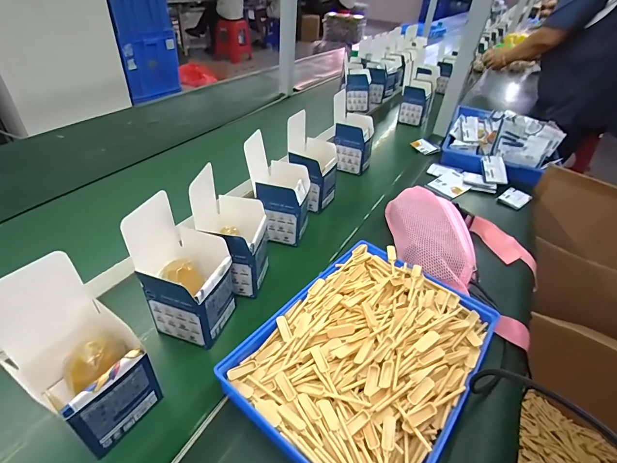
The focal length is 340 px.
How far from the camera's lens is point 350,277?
0.512 m

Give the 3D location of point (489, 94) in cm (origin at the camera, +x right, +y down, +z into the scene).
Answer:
(110.2, -83.4, 207.0)

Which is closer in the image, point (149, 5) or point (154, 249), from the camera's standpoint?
point (154, 249)

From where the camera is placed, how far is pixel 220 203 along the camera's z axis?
1.734 feet

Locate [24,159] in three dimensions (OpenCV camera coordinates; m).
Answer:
(-0.657, -0.168, 0.790)

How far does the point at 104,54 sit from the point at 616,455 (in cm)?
271.9

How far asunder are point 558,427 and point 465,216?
556 millimetres

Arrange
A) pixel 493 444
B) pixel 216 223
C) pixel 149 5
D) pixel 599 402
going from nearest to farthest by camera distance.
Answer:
pixel 493 444, pixel 216 223, pixel 599 402, pixel 149 5

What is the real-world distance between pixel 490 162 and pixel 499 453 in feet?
2.171

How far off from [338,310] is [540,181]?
68.0 centimetres

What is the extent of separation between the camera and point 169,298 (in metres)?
0.414

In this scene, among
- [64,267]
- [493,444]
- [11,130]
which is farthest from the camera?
[11,130]

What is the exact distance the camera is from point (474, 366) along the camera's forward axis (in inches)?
16.13

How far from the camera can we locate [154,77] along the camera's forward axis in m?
2.362

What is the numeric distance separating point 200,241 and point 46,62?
1949mm

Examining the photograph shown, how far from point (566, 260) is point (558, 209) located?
13.0 cm

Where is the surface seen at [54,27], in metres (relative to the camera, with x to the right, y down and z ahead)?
(-1.299, -1.044, 1.743)

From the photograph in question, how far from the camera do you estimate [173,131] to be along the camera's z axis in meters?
1.017

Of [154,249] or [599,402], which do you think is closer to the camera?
[154,249]

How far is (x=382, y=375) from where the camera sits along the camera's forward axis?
0.382 m

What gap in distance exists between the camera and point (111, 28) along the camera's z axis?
196.3 cm

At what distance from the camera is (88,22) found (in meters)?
1.866

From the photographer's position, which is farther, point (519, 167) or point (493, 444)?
point (519, 167)
